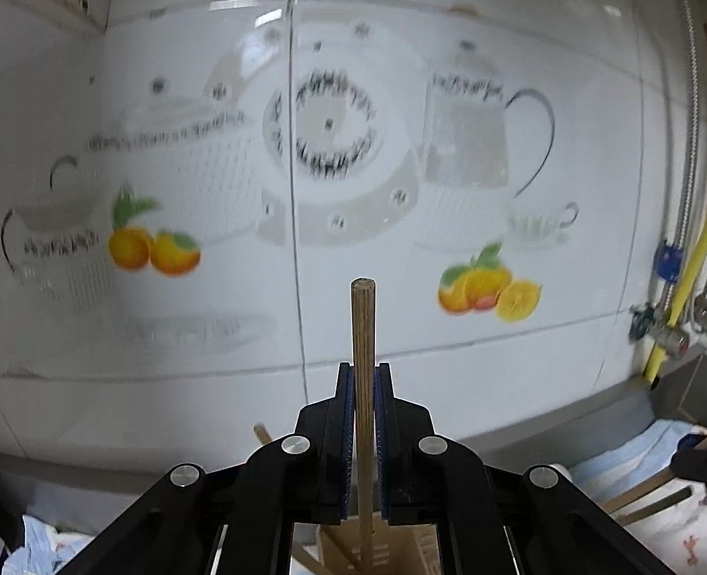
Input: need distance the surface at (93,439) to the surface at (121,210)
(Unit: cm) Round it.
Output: about 21 centimeters
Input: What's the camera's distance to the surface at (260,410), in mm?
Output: about 261 millimeters
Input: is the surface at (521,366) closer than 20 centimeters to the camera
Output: no
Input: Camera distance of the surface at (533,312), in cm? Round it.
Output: about 28 centimeters
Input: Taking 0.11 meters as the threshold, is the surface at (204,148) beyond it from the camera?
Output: yes
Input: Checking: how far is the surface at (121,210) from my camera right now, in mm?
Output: about 189 millimeters
